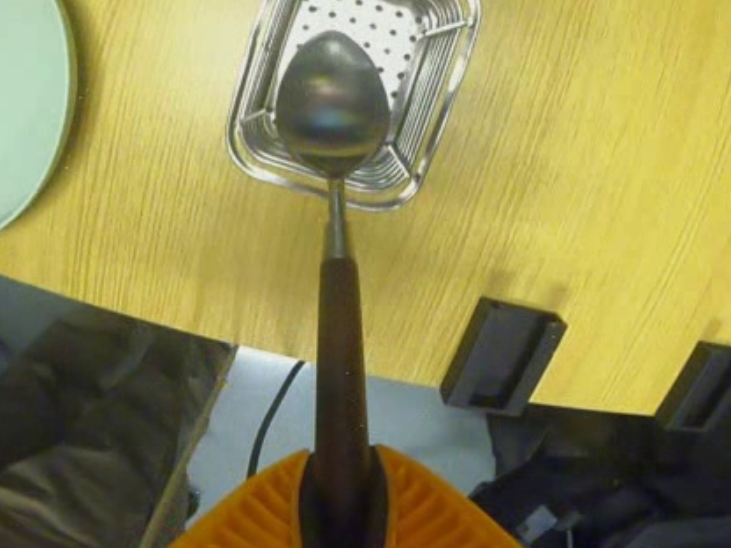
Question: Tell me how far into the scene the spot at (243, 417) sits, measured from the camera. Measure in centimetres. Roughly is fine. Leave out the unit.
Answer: 134

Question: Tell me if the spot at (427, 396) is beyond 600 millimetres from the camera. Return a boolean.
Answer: true

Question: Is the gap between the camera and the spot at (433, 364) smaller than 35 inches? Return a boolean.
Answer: true

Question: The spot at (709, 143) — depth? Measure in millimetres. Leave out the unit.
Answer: 309

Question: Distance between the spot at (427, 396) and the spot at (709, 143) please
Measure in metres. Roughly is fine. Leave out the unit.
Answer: 1.12

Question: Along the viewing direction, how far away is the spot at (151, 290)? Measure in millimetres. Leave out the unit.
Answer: 337

